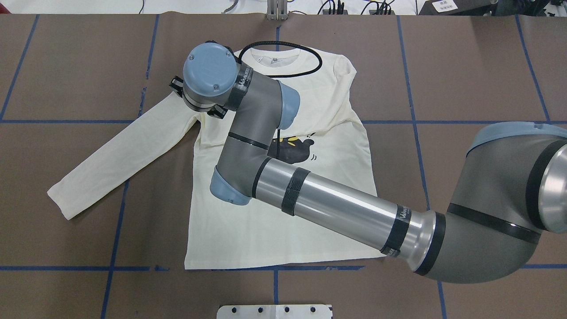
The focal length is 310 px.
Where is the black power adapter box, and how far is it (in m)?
(452, 7), 1.116 m
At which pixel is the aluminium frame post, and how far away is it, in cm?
(277, 9), 98.9 cm
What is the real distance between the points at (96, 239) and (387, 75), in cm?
93.7
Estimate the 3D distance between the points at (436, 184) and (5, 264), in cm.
110.2
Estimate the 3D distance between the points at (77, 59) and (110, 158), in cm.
37.2
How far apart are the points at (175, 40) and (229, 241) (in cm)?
66.1
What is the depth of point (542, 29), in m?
1.032
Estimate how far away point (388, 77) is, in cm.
96.7
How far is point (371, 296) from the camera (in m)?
0.738
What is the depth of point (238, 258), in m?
0.763
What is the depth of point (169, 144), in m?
0.864
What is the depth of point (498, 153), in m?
0.415
